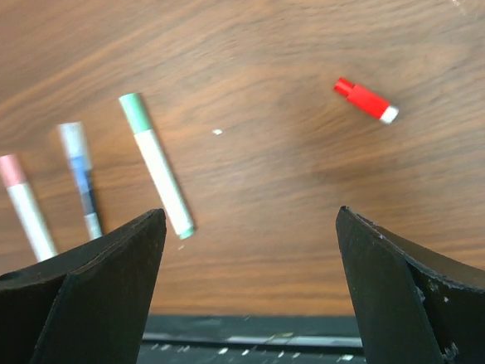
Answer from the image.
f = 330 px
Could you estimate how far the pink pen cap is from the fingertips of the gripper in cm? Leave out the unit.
29.4
